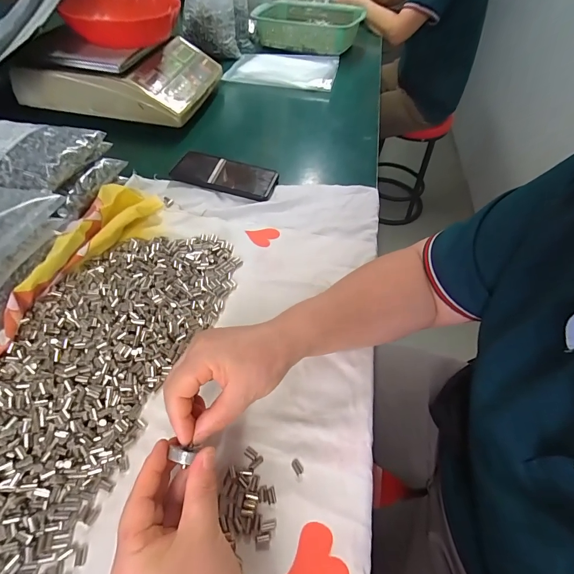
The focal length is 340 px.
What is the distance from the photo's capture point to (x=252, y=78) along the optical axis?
2.666 ft

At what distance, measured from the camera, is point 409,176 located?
178.2 cm

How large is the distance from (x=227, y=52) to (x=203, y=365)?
0.927 m

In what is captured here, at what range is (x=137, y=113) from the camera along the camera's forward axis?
0.621 metres

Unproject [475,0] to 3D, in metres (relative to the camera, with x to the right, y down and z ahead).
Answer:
(0.583, -0.887, 1.051)

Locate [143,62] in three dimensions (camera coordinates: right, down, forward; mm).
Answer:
(-264, -414, 626)

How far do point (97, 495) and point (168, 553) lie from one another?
11.3cm

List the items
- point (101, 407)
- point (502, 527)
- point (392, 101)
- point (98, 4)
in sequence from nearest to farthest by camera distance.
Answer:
point (502, 527), point (101, 407), point (98, 4), point (392, 101)

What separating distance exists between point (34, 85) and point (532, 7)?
160.2cm

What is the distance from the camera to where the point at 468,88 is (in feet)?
4.493

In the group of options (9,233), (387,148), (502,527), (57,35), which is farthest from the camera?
(387,148)

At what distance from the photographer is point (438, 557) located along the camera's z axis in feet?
1.210

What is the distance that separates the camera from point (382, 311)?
321mm

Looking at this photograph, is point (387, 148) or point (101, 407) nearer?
point (101, 407)

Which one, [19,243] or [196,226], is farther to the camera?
[196,226]

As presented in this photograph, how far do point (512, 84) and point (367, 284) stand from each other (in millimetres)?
1658

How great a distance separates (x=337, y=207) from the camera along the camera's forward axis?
1.705 feet

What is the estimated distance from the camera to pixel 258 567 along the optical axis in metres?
0.247

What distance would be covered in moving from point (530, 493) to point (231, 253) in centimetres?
37.1

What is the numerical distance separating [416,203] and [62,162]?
60.90 inches

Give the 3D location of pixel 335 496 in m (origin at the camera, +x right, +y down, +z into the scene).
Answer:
(0.040, 0.173, 0.280)

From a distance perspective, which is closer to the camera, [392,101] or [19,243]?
[19,243]

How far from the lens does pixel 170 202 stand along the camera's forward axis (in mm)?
520
